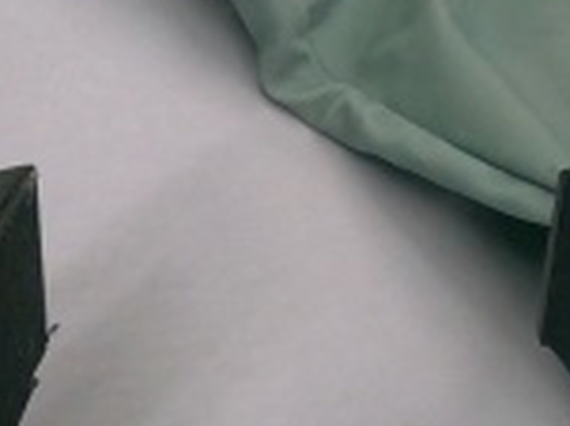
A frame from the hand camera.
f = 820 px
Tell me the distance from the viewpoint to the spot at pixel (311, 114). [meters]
Roughly 0.177 m.
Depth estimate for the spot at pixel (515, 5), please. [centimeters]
Roughly 18.8 cm.
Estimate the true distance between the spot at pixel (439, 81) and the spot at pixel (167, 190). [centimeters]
Roughly 5.9 cm.
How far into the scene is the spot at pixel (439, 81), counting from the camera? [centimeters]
Roughly 16.8 cm.
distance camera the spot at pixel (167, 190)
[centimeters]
Roughly 16.1 cm.
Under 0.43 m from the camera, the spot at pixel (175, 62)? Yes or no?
Yes.
